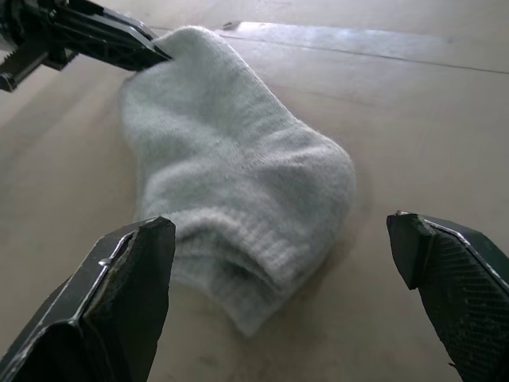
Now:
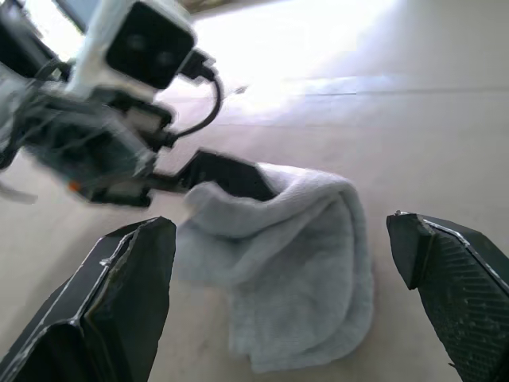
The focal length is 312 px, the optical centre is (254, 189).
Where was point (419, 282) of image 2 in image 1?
on the gripper
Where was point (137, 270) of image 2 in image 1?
on the gripper
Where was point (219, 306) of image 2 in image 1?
hidden
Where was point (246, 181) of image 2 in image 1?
moved
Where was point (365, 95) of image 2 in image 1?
[406, 64]
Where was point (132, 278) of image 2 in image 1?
on the gripper
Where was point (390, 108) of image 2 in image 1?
[442, 90]
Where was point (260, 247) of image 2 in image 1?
moved
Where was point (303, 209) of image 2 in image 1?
moved
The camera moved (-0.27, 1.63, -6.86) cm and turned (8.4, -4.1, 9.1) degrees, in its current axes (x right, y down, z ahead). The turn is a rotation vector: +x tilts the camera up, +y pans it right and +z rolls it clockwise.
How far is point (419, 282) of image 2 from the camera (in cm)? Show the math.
Match in image 1: it moves with the camera, so can't triangulate
Estimated depth ≈ 8.6 cm
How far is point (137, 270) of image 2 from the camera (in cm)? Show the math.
Match in image 1: it moves with the camera, so can't triangulate
Estimated depth ≈ 6.9 cm
